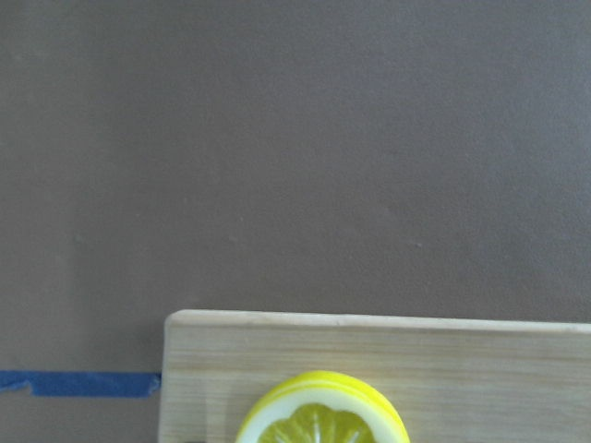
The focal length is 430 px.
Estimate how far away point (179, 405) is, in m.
0.16
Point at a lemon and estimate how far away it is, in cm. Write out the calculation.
Location: (320, 406)
Edge pixels: (253, 407), (392, 407)
Size in the image = 392 - 253 = 139 px
Real size ≈ 4.8 cm
Distance from the camera = focal length * real size / size in the image = 430 * 4.8 / 139 = 14.8 cm
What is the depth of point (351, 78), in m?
0.18
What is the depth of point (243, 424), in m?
0.14
